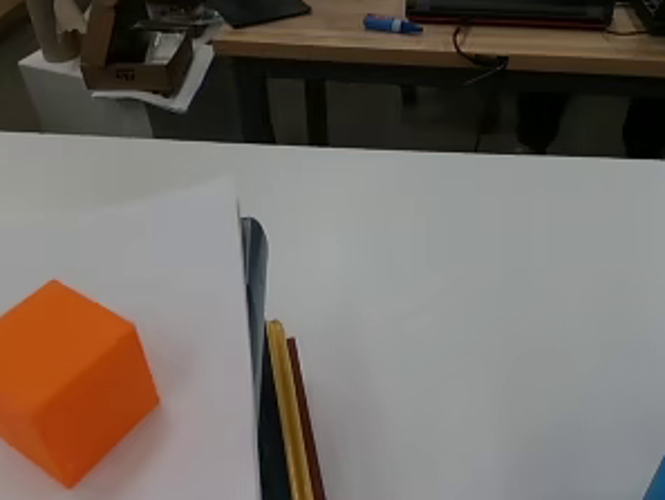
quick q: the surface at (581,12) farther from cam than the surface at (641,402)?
yes
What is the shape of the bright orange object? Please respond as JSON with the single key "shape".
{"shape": "cube"}
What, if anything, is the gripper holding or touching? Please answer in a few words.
Nothing visible
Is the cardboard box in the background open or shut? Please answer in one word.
Open
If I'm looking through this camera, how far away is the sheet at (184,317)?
Depth: 32.8 centimetres.
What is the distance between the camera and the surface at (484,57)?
Estimated at 116.2 centimetres.
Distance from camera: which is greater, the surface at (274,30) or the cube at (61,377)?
The surface at (274,30) is the more distant one.
